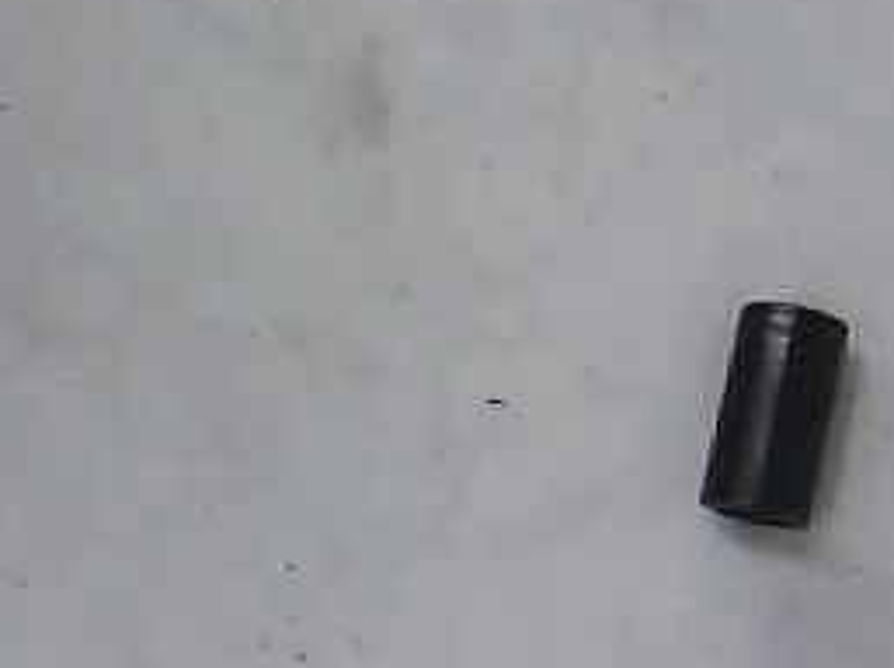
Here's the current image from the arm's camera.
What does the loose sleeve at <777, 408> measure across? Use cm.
1.9 cm
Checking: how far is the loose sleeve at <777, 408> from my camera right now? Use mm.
273 mm
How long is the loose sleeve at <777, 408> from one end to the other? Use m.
0.036 m
